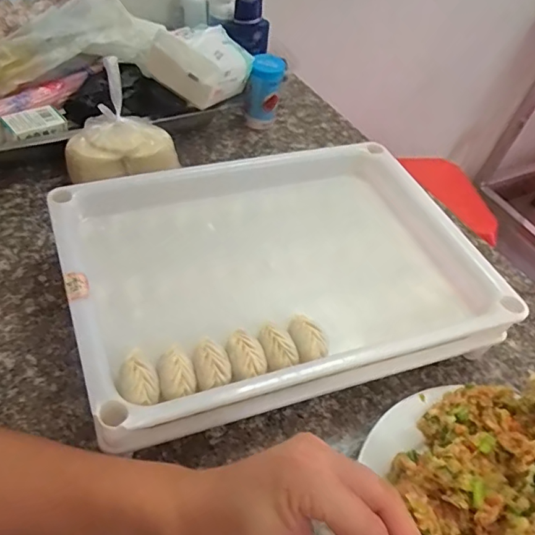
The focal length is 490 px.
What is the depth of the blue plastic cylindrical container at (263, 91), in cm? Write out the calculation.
Edge pixels: (272, 54), (254, 129)
Actual size: about 10.8 cm
Apparent size = sqrt((272 - 254)^2 + (129 - 54)^2) = 77 px
Distance = focal length * actual size / apparent size = 490 * 10.8 / 77 = 68.7 cm
